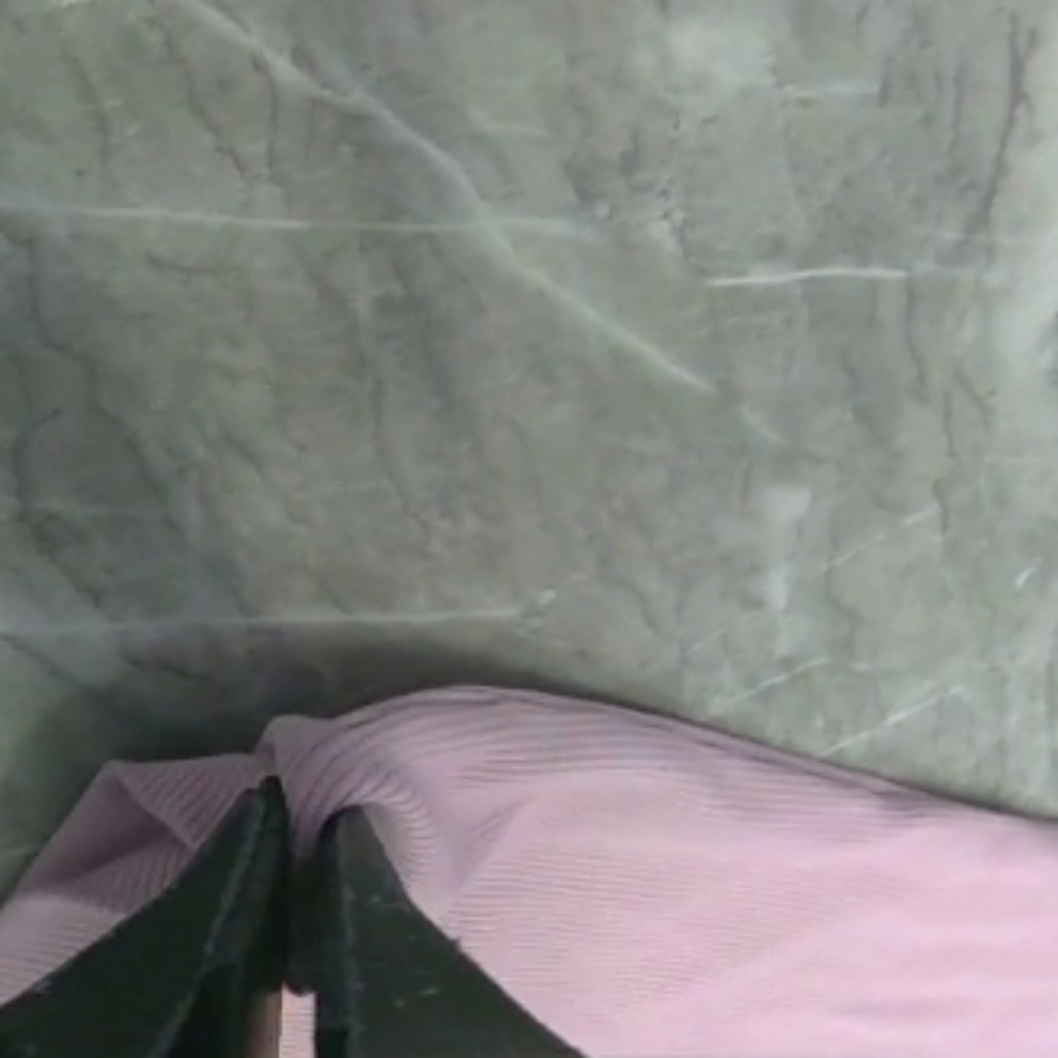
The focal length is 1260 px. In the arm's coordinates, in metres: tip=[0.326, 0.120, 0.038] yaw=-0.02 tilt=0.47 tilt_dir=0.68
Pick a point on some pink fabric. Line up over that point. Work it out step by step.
Pink fabric: at (697, 896)
Going straight down, the gripper lands at: (237, 693)
Gap right in the picture ≈ 0.082 m
Gap up in the picture ≈ -0.059 m
Picture right, in the arm's axes = (cos(yaw), sin(yaw)) = (cos(-0.02), sin(-0.02)) = (1.000, -0.020)
Picture up, in the arm's axes = (-sin(yaw), cos(yaw)) = (0.020, 1.000)
Move = gap right × picture right + gap up × picture up = 0.082 × (1.000, -0.020) + (-0.059) × (0.020, 1.000) = (0.081, -0.061) m
Target = tip + move = (0.326, 0.120) + (0.081, -0.061) = (0.407, 0.059) m
Length of the move = √(0.081² + (-0.061)²) = 0.101 m
Lined up to begin with (within 0.02 m)? 0.101 ≥ 0.02, so no
